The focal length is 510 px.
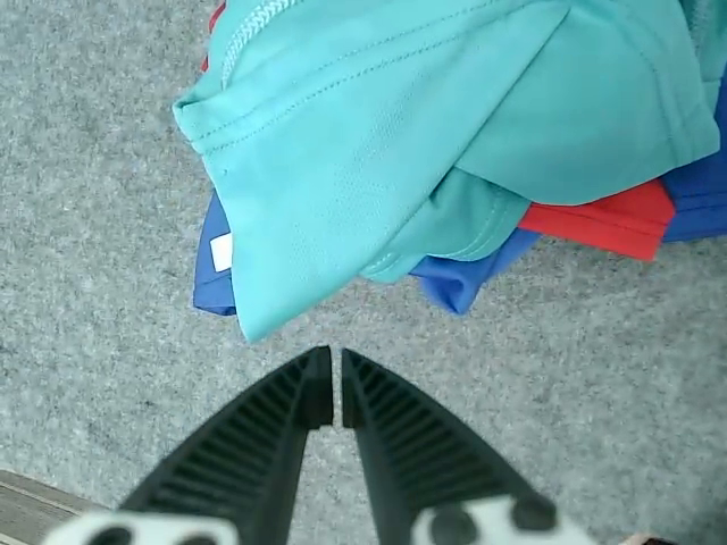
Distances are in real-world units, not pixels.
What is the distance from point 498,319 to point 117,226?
0.713 feet

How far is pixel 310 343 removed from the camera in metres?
0.277

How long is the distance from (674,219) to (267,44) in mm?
183

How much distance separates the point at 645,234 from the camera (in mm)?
222

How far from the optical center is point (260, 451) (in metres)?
0.093

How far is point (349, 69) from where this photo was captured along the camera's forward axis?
16.6cm

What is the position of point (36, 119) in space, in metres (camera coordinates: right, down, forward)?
(-0.189, -0.090, 0.299)

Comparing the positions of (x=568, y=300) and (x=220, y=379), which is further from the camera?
(x=220, y=379)

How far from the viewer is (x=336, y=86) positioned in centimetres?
16.8

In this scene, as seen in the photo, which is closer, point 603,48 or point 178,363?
point 603,48

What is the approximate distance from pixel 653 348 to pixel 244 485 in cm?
21.8

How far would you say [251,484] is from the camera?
8.6 centimetres

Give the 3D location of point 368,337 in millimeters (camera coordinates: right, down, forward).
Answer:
(4, 34, 269)

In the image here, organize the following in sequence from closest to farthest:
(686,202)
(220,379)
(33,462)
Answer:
(686,202) < (220,379) < (33,462)

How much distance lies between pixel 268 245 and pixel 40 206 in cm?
19.8

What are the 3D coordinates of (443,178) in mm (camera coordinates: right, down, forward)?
(29, -34, 183)

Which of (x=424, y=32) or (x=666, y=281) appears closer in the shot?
(x=424, y=32)

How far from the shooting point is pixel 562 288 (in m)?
0.244

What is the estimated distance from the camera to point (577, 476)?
0.253 metres

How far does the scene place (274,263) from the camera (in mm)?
189

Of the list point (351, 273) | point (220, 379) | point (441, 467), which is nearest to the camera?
point (441, 467)

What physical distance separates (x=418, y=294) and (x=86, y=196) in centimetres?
19.9

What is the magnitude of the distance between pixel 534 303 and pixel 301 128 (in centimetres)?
14.2
